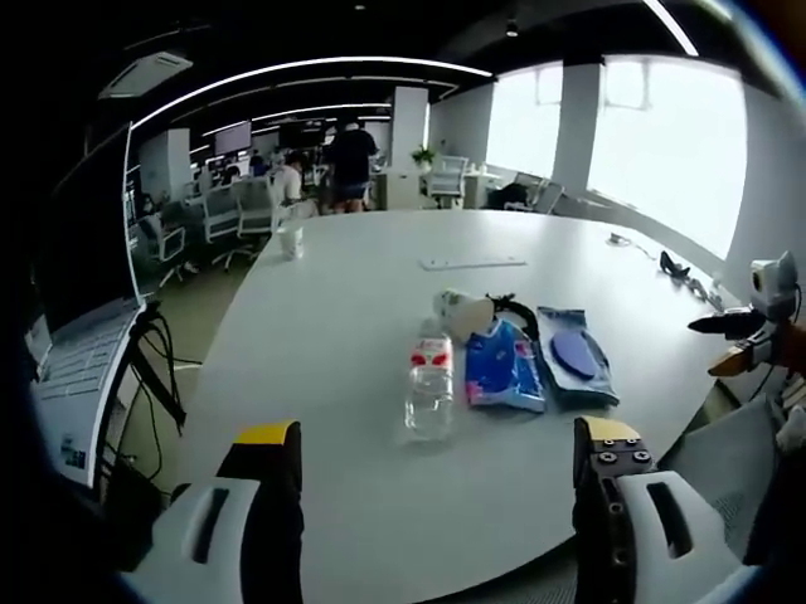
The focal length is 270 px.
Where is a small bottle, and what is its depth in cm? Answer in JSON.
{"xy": [430, 402], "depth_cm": 25.9}
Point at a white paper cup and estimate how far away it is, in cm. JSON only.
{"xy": [290, 233], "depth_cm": 59.2}
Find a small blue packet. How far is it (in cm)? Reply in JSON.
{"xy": [501, 376], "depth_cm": 31.7}
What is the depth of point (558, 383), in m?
0.31
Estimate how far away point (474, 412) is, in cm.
30.0
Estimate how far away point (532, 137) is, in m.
2.99
